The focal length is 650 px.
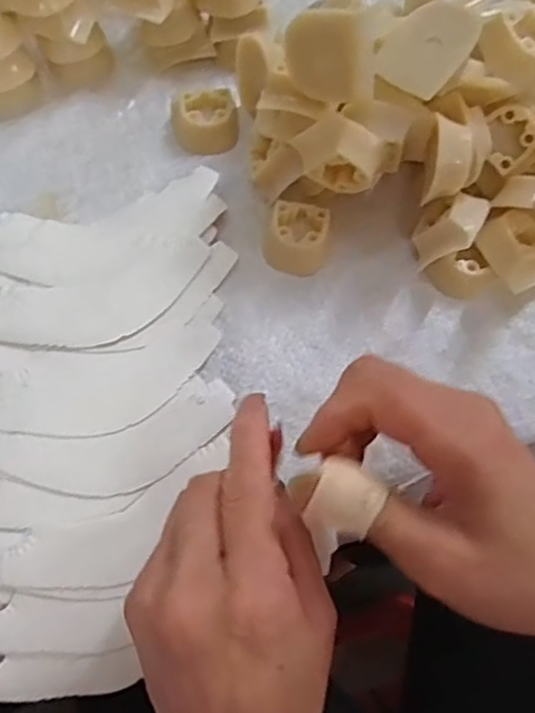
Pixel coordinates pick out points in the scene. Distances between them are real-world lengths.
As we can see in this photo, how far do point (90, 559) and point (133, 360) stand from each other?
0.098 m

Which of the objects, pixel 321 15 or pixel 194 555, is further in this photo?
pixel 321 15

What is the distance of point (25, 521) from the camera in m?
0.300

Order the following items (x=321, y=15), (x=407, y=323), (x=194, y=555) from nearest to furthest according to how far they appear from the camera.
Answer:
(x=194, y=555) < (x=321, y=15) < (x=407, y=323)

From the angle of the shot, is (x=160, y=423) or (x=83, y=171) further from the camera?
(x=83, y=171)

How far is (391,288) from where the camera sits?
1.190ft

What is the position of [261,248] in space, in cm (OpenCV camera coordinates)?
(-0.3, -6.0, 36.4)

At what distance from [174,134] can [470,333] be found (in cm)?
20.5

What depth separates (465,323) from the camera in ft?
1.168

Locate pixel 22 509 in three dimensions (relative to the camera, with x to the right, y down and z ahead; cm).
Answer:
(-11.4, 7.1, 30.2)

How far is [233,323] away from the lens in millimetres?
348

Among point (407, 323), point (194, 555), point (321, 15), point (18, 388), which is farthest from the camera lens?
point (407, 323)

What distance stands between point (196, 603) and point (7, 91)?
321 mm

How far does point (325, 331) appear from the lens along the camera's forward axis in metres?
0.351

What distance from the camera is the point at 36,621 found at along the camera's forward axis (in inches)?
11.52

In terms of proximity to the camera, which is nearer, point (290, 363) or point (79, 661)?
point (79, 661)

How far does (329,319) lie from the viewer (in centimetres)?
35.3

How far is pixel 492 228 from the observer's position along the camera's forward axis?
1.145 ft

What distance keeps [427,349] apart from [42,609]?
229 millimetres

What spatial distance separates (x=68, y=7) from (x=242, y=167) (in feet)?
0.429

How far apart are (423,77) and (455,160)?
43 millimetres

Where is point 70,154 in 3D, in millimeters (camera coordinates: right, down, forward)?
(-116, -118, 381)

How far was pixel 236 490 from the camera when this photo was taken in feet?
0.731
